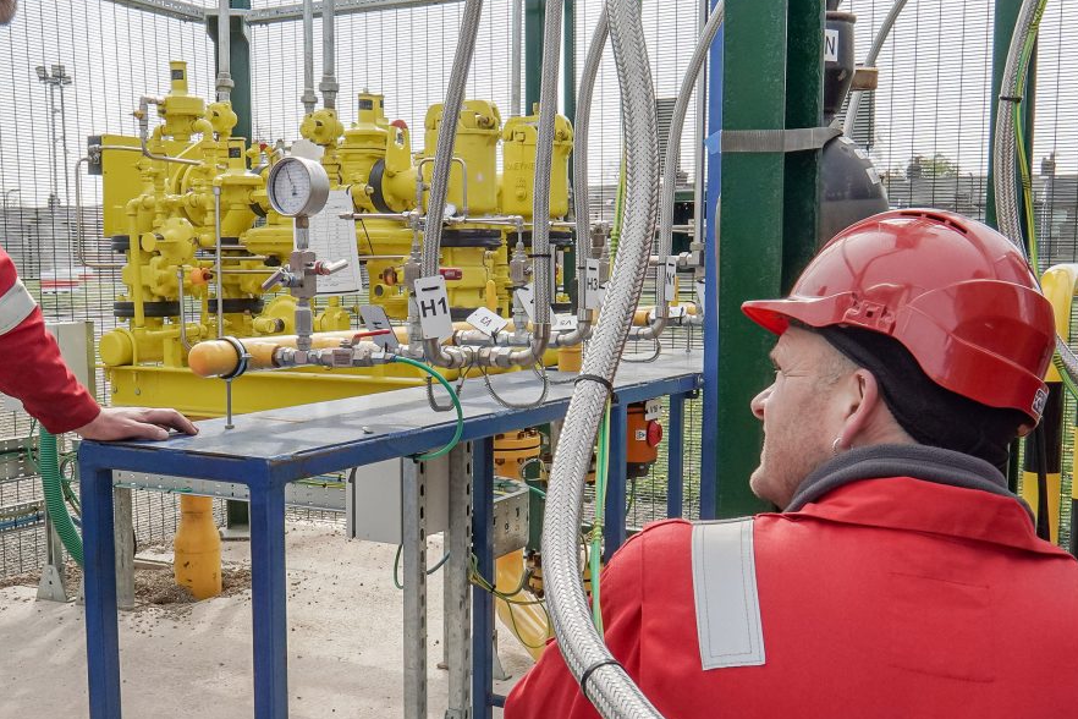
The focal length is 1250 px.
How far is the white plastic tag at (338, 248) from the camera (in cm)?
372.3
